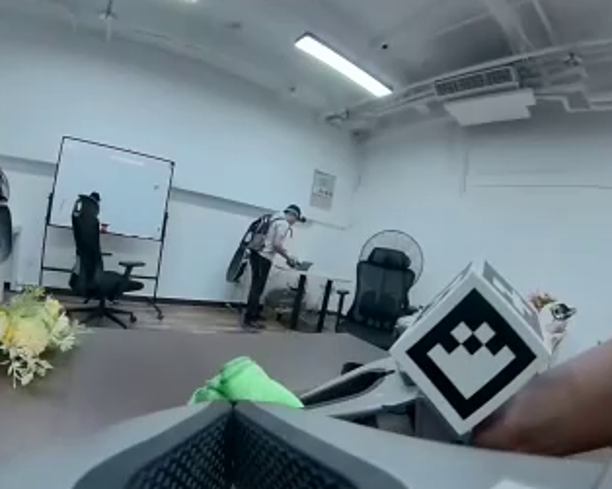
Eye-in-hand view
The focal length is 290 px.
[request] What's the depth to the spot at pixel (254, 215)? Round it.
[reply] 3.8 m
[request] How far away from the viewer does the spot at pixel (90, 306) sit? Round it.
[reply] 2.2 m
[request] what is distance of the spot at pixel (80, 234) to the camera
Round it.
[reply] 1.8 m
